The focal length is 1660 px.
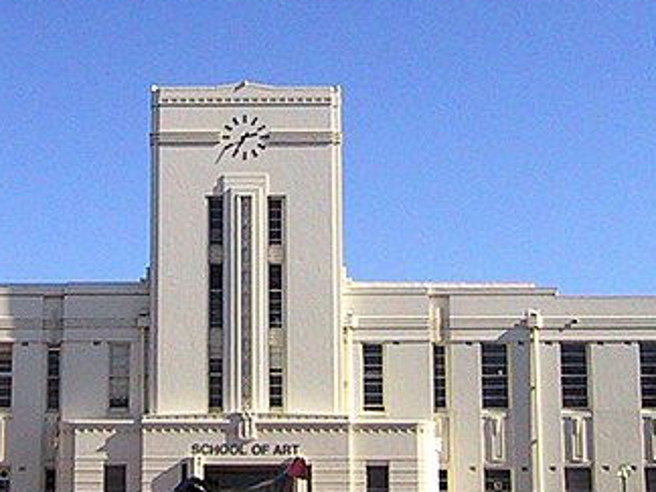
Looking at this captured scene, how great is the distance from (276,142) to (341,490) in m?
11.7

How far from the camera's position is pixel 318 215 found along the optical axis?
54456 millimetres

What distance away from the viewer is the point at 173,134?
54.8 meters

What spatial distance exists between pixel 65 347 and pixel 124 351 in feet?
6.44

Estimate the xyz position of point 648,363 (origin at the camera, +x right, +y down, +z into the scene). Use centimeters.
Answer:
(1063, 389, 5588)

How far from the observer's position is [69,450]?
5293 centimetres

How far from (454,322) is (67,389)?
13.0 metres

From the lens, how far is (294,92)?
181 ft

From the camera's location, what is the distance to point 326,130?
181ft

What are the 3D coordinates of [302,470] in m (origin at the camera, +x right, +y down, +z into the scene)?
(-0.66, 5.81, 43.11)

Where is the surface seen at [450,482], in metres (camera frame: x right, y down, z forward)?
(3.98, 7.74, 54.72)

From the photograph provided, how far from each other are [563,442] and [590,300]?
4.80 meters

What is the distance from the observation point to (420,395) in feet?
180

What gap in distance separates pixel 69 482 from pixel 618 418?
18.0 metres

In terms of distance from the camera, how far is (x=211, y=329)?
54.1 m

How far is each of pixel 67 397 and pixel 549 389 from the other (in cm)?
1591

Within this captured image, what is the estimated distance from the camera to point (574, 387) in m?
55.6

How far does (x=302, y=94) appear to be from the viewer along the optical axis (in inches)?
2173
